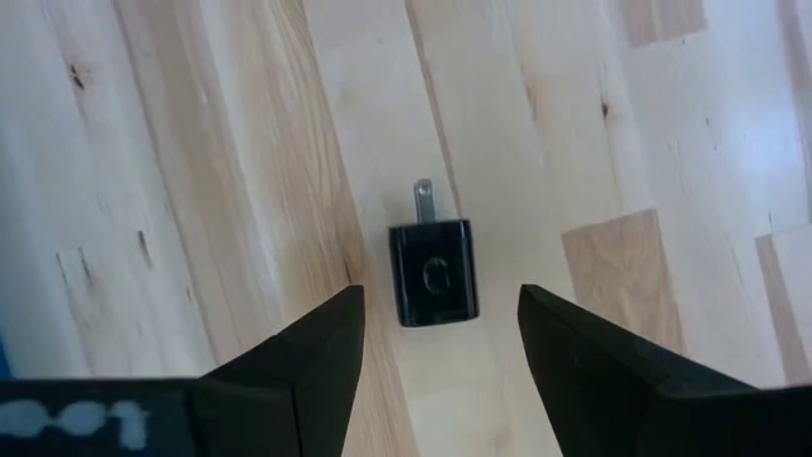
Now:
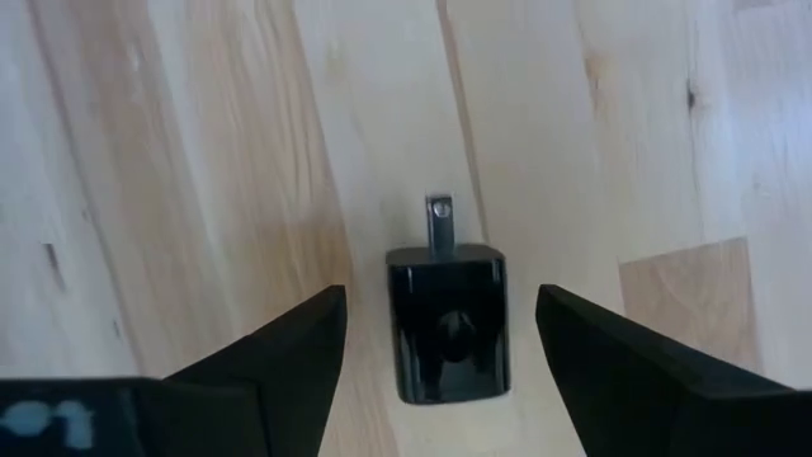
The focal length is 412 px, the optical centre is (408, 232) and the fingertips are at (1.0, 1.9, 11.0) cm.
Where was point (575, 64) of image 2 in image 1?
[518, 90]
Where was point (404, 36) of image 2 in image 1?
[395, 74]
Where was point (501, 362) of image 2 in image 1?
[470, 295]
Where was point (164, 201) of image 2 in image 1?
[224, 198]
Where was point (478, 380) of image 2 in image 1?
[455, 308]
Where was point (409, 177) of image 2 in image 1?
[402, 173]
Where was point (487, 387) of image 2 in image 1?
[462, 313]
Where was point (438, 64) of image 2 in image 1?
[420, 93]
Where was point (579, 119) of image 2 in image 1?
[524, 129]
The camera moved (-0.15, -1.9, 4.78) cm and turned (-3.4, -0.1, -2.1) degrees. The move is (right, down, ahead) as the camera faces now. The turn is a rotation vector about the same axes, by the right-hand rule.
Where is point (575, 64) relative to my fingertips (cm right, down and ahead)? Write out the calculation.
Same point in image 1: (518, 90)
Lens distortion: small
Without the rotation = (518, 90) rotated by (3.4, 0.1, 2.1) degrees = (527, 66)
Disparity in x = 527 - 575 = -48 px
Pixels from centre = 527 - 408 = 119 px
Depth = (focal length * move right - pixels from centre * move ahead) / disparity = (412 * (-0.15) - 119 * 4.78) / (-48) = (-61.8 - 568.82) / (-48) = -630.62 / (-48) = 13.1 cm
Right of the camera = (x - centre x) * depth / focal length = (575 - 408) * 13.1 / 412 = 5.3 cm
Down from the camera = (y - centre y) * depth / focal length = (64 - 232) * 13.1 / 412 = -5.3 cm
Offset = (right, down, depth) - fingertips = (5.3, -5.3, 13.1) - (1.0, 1.9, 11.0) = (4.3, -7.2, 2.1) cm
Would the fingertips close on that exact spot? no
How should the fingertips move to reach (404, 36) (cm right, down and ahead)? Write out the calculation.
Same point in image 1: (395, 74)
Lens distortion: small
Without the rotation = (395, 74) rotated by (3.4, 0.1, 2.1) degrees = (402, 45)
Disparity in y = 45 - 36 = 9 px, too small to triangulate
Depth by eye ≈ 13.0 cm
Right of the camera = (x - centre x) * depth / focal length = (404 - 408) * 13.0 / 412 = -0.1 cm
Down from the camera = (y - centre y) * depth / focal length = (36 - 232) * 13.0 / 412 = -6.2 cm
Offset = (right, down, depth) - fingertips = (-0.1, -6.2, 13.0) - (1.0, 1.9, 11.0) = (-1.1, -8.1, 2.0) cm
Would the fingertips close on that exact spot? no
